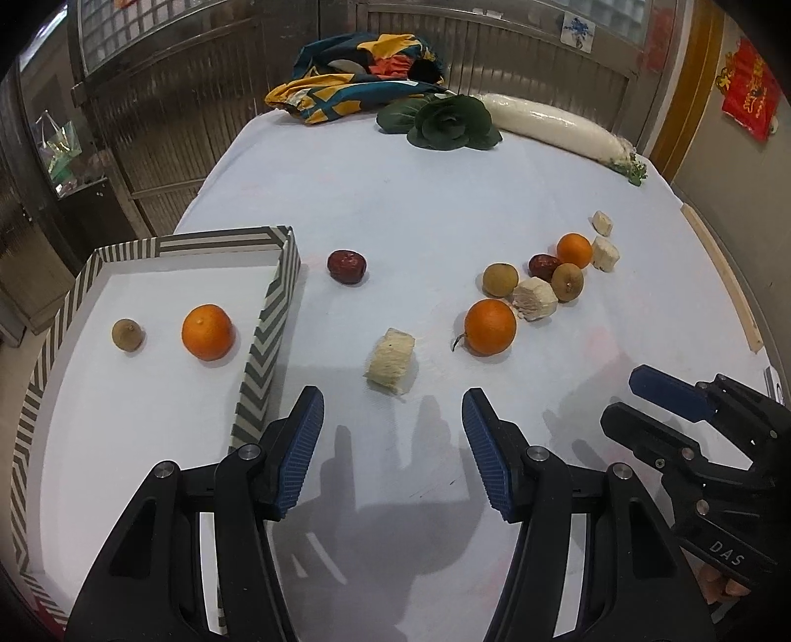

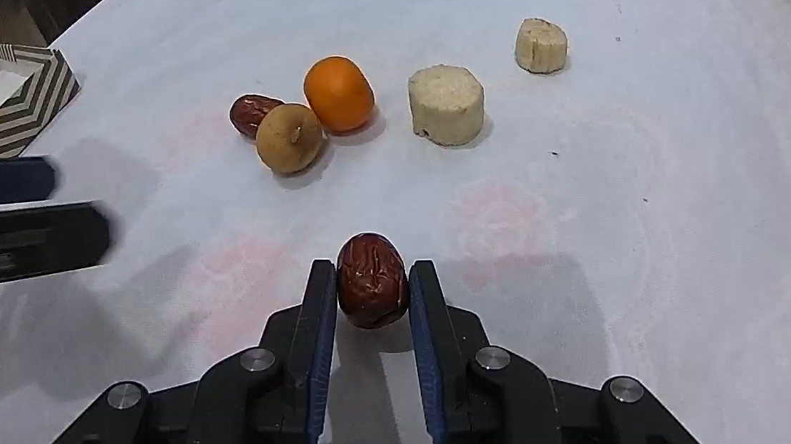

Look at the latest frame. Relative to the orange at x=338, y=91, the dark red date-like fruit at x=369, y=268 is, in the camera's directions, 12 mm right, 57 mm down and 55 mm back.
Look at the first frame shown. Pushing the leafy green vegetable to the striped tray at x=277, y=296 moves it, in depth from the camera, closer
